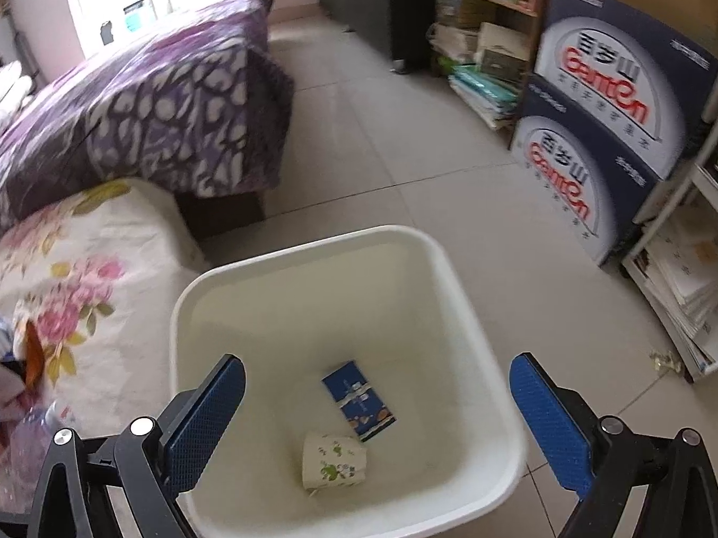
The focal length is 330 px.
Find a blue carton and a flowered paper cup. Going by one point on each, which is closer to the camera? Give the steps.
Blue carton: at (359, 400), depth ≈ 41.5 cm
Flowered paper cup: at (333, 461), depth ≈ 35.2 cm
Comparison: 35.2 < 41.5
Closer: flowered paper cup
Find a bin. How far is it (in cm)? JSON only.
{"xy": [485, 345], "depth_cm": 20.8}
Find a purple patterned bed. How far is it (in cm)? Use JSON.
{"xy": [130, 101], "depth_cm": 33.5}
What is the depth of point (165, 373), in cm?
19.9
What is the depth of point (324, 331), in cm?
35.1
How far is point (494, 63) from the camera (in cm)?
63.6
